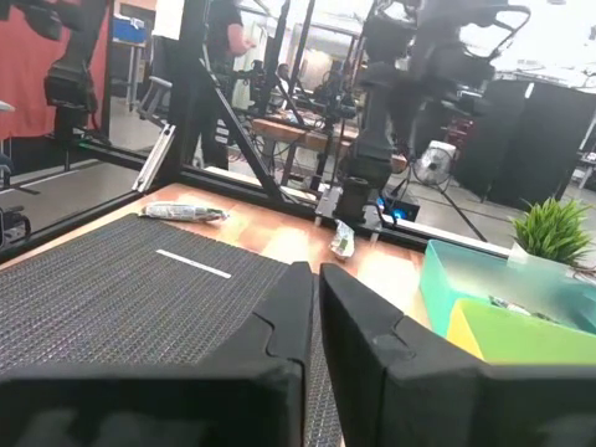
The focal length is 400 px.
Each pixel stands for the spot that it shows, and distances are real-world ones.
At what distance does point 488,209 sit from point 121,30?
14.120 ft

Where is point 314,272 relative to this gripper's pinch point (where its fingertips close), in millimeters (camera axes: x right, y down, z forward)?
(17, 49, 446)

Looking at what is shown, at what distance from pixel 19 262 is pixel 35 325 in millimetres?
112

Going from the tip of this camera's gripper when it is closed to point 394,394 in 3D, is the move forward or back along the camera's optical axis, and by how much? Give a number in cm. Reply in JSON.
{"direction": "back", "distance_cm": 5.0}

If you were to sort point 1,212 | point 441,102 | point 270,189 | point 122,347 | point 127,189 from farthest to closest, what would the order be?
point 270,189, point 127,189, point 441,102, point 1,212, point 122,347

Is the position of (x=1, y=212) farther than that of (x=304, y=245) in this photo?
No

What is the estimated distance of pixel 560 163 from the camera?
4.54 metres

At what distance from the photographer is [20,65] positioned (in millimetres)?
2247

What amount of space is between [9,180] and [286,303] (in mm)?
2898

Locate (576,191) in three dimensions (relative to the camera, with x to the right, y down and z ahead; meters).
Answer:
(3.093, -0.352, 4.593)

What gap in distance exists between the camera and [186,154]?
77.8 centimetres

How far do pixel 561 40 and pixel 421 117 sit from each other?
15.966 feet

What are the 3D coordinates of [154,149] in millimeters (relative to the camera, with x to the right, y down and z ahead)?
(-262, -135, 723)

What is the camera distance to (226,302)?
43.2cm

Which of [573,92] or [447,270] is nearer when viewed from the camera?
[447,270]

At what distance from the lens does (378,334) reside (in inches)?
2.74

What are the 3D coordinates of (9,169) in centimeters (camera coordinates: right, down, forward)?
(-125.9, -23.5, 168.6)

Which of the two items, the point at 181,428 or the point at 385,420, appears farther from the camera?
the point at 385,420

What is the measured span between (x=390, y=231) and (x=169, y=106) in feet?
1.55

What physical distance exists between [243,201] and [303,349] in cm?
71.2

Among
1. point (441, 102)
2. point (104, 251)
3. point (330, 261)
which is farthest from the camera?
point (330, 261)

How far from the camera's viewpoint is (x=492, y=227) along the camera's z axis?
3.99 m

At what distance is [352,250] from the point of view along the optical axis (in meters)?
0.62

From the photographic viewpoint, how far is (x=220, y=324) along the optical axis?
39.1 centimetres

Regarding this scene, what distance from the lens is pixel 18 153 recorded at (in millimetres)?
2406

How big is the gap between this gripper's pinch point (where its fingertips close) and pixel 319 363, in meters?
0.29

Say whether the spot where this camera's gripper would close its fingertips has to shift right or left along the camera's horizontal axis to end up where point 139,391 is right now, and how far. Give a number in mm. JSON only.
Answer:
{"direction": "left", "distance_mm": 19}
